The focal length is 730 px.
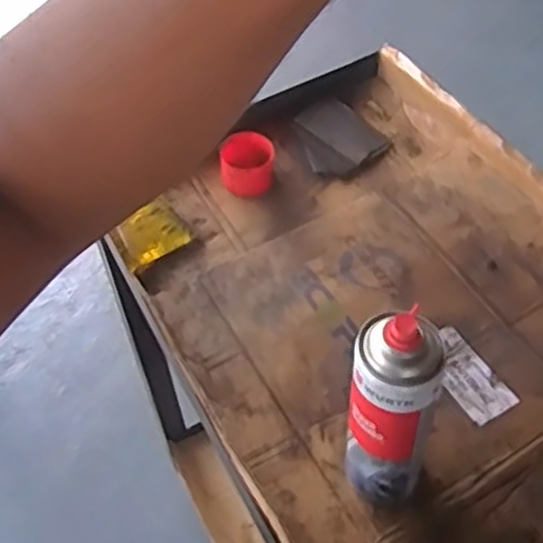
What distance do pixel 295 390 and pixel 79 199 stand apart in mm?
488

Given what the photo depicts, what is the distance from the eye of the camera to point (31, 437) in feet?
5.449

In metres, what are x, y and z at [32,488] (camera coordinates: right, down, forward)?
(-0.497, 0.439, 1.585)

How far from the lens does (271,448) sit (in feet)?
2.360

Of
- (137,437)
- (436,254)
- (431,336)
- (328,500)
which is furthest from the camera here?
(137,437)

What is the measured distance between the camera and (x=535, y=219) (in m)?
0.852

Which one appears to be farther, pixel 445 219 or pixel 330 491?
pixel 445 219

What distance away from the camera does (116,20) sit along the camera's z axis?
0.828ft

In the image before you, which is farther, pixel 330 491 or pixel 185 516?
pixel 185 516

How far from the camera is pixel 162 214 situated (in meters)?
0.891

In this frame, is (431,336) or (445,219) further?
(445,219)

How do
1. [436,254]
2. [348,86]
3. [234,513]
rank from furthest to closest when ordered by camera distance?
[234,513], [348,86], [436,254]

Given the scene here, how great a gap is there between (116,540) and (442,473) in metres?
0.963

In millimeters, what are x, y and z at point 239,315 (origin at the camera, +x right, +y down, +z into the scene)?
(-36, 44, 801)

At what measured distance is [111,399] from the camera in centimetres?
166.4

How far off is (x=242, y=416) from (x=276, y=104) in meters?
0.451

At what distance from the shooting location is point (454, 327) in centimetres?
78.6

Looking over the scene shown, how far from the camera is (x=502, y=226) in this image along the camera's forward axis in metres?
0.849

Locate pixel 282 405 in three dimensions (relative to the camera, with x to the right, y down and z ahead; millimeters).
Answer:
(10, 126, 740)

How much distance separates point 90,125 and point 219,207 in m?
0.628

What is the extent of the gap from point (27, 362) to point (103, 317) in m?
0.210

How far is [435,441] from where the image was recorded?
710 millimetres

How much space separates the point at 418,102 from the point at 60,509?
1.099 metres
